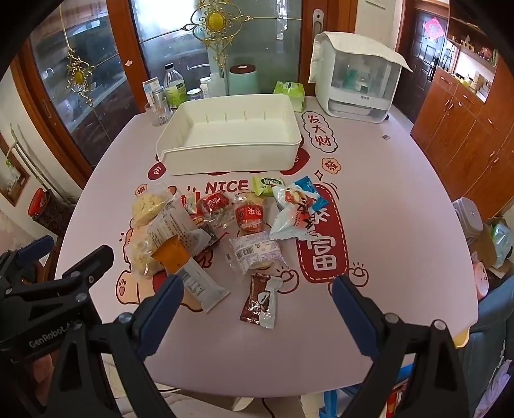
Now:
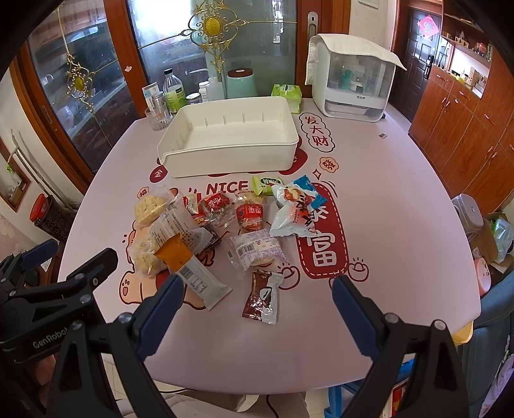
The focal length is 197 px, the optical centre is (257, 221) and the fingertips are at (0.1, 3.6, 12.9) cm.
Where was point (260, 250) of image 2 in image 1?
[259, 254]
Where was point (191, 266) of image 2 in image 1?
[189, 269]
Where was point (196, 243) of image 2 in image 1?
[194, 245]
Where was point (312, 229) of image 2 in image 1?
[313, 232]
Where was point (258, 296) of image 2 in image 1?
[256, 300]
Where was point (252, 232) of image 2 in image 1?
[251, 234]
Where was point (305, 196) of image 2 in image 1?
[306, 199]
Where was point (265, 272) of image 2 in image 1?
[263, 275]
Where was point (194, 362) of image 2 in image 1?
[191, 363]
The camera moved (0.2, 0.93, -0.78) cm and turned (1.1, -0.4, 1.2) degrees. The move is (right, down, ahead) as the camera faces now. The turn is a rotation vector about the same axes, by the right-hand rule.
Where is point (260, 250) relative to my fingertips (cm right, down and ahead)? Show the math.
Same point in image 1: (259, 254)
Lens distortion: small
Without the rotation = (259, 254) rotated by (-1.1, 0.4, -1.2) degrees = (261, 258)
Parallax in y = 258 - 250 = 8 px, too small to triangulate
Estimated depth ~ 29.3 cm
Right of the camera ~ 0.3 cm
Down from the camera ~ 4.4 cm
From the fingertips = (right, down, depth) - fingertips = (0.3, 4.4, 29.3) - (0.1, 3.6, 12.9) = (0.2, 0.8, 16.4) cm
Between the fingers? no
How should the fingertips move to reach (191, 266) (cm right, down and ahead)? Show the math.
Same point in image 1: (189, 269)
Lens distortion: small
Without the rotation = (189, 269) rotated by (-1.1, 0.4, -1.2) degrees = (191, 274)
Parallax in y = 274 - 266 = 8 px, too small to triangulate
Estimated depth ~ 27.7 cm
Right of the camera ~ -9.8 cm
Down from the camera ~ 6.8 cm
From the fingertips = (right, down, depth) - fingertips = (-9.8, 6.8, 27.7) - (0.1, 3.6, 12.9) = (-9.9, 3.2, 14.8) cm
Between the fingers? no
